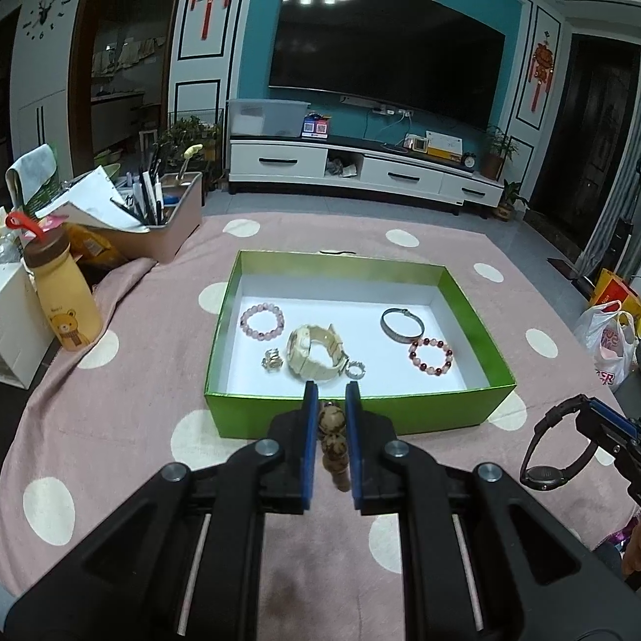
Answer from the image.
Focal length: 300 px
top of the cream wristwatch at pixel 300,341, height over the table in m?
0.042
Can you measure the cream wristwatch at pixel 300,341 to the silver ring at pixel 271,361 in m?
0.039
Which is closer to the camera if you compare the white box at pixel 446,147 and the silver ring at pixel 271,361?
silver ring
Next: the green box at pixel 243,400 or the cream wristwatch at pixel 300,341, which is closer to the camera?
green box
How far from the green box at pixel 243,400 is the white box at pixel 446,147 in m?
2.416
